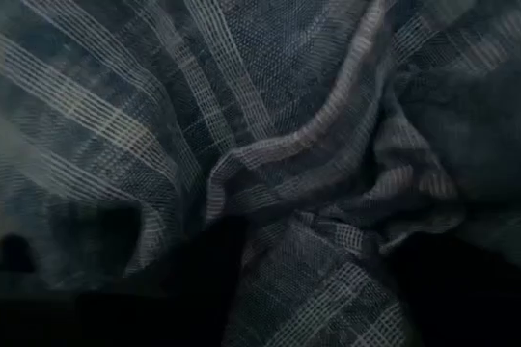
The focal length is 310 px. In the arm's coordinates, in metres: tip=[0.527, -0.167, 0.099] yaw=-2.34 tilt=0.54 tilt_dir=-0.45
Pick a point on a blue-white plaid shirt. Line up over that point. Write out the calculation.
Blue-white plaid shirt: at (292, 145)
Where the gripper would land: (313, 227)
Error right in the picture ≈ -0.003 m
Error up in the picture ≈ 0.023 m
Picture right, in the arm's axes = (cos(yaw), sin(yaw)) = (cos(-2.34), sin(-2.34)) = (-0.696, -0.718)
Picture up, in the arm's axes = (-sin(yaw), cos(yaw)) = (0.718, -0.696)
Move = error right × picture right + error up × picture up = -0.003 × (-0.696, -0.718) + 0.023 × (0.718, -0.696) = (0.019, -0.014) m
New position = tip + move = (0.527, -0.167) + (0.019, -0.014) = (0.546, -0.181) m
Length of the move = √(0.019² + (-0.014)²) = 0.024 m
Lined up before moving (within 0.02 m)? 0.024 ≥ 0.02, so no
